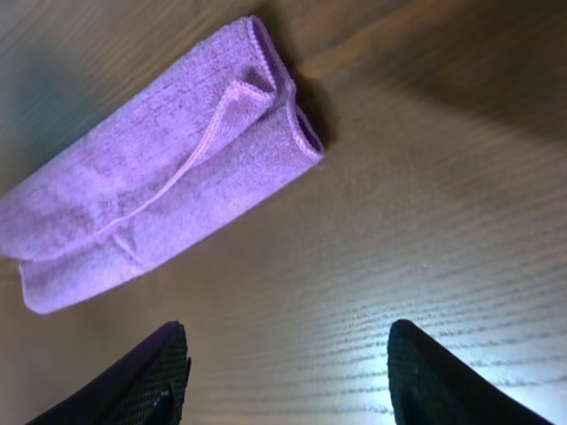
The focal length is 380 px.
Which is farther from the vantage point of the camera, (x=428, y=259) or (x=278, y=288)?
(x=278, y=288)

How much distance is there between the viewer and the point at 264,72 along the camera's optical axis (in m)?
0.198

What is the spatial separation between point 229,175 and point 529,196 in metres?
0.147

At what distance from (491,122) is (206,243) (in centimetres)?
18.0

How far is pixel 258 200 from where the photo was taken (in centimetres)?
22.1

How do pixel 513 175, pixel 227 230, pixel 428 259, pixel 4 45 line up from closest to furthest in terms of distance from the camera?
pixel 513 175 → pixel 428 259 → pixel 227 230 → pixel 4 45

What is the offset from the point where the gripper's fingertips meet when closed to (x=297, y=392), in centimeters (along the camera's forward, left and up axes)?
(13.9, -0.9, -7.6)

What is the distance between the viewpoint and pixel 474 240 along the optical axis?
176mm

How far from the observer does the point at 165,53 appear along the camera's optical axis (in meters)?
0.257

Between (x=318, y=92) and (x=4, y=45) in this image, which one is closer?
(x=318, y=92)

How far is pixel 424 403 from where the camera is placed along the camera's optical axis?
6.9 centimetres

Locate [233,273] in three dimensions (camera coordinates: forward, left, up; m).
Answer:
(0.248, 0.032, -0.039)

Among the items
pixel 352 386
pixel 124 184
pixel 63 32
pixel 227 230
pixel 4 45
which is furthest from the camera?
pixel 4 45

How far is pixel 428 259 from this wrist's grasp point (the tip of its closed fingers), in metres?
0.117

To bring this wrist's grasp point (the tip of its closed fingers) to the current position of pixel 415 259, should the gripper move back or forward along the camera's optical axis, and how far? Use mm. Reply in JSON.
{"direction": "forward", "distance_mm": 95}

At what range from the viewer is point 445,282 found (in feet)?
0.603

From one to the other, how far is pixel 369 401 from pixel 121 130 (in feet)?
0.731

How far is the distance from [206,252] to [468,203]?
0.162 meters

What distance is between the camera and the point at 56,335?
1.195ft

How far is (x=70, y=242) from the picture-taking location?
0.286 meters

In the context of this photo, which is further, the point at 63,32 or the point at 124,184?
the point at 63,32

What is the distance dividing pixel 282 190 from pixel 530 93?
5.02 inches

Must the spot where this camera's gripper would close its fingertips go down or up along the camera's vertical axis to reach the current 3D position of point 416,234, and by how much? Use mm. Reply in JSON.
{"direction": "up", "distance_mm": 24}

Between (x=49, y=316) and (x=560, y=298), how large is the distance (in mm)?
406

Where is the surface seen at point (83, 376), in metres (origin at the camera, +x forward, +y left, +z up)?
(0.348, 0.183, -0.150)

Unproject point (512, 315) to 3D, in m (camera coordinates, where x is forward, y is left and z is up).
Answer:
(0.171, -0.103, -0.046)

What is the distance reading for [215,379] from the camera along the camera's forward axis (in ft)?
0.872
